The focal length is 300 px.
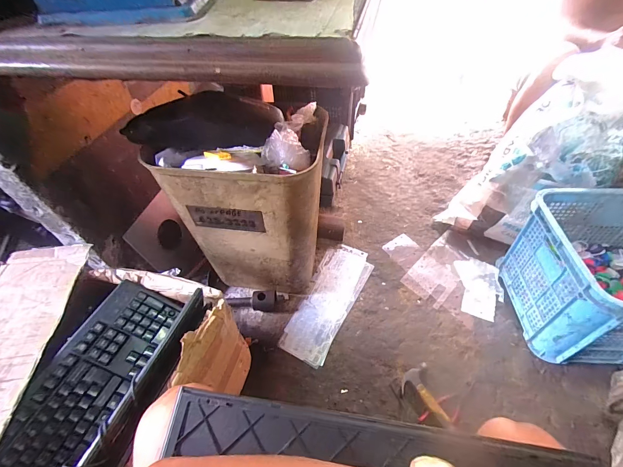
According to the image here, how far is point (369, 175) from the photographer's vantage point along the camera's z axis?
134.0cm

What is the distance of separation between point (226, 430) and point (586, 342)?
0.819 metres

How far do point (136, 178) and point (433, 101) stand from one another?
59.89 inches

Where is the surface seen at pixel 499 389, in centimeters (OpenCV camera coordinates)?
(48.2, 40.2, 78.0)

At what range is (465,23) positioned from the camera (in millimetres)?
1559

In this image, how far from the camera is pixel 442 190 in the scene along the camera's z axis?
1.285 m

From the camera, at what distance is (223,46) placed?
0.341 metres

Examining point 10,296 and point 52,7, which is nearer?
point 52,7

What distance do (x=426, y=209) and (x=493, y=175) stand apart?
27.2cm

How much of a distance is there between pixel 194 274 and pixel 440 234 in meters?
0.871

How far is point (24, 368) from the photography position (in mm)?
458

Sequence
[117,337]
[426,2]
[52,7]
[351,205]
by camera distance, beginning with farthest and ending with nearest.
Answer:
[426,2]
[351,205]
[117,337]
[52,7]

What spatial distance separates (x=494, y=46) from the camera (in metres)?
1.560

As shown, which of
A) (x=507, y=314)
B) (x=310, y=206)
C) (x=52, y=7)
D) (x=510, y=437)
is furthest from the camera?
(x=507, y=314)

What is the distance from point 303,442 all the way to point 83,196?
0.687 meters

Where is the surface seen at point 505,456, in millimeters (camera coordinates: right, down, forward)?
(196, 225, 307)

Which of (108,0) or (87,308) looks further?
(87,308)

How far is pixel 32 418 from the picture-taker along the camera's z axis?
0.434m

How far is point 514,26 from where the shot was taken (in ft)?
4.985

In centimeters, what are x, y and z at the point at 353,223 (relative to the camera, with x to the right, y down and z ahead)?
(16.2, -3.8, 116.6)

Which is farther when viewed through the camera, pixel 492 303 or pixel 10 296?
pixel 492 303

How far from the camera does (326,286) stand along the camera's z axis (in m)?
0.989

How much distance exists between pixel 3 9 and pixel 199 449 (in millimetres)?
627
